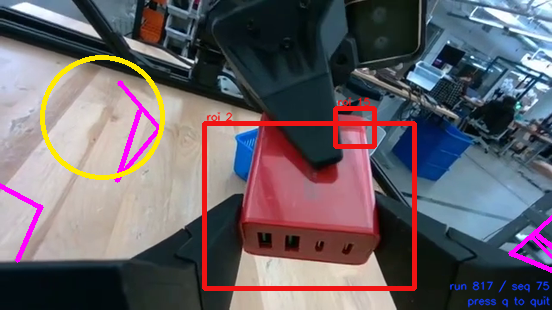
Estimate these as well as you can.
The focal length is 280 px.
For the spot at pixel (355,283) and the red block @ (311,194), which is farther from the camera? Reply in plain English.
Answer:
In this photo, of the spot at pixel (355,283) and the red block @ (311,194), the more distant one is the spot at pixel (355,283).
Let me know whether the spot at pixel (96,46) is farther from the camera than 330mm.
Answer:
yes
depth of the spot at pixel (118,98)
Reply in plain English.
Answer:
The range from the camera to the spot at pixel (118,98) is 421mm.
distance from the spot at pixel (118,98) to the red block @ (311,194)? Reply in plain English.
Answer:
The spot at pixel (118,98) and the red block @ (311,194) sit about 427mm from each other.
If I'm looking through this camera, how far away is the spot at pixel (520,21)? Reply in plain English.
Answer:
The distance between the camera and the spot at pixel (520,21) comes out to 4358mm.
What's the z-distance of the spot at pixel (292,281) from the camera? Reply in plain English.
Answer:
The spot at pixel (292,281) lies at roughly 292mm from the camera.
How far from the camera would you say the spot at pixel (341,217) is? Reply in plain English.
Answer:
The estimated depth of the spot at pixel (341,217) from the camera is 88mm.
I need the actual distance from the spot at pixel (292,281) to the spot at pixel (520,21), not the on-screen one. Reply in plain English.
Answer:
The distance from the spot at pixel (292,281) to the spot at pixel (520,21) is 6010mm.
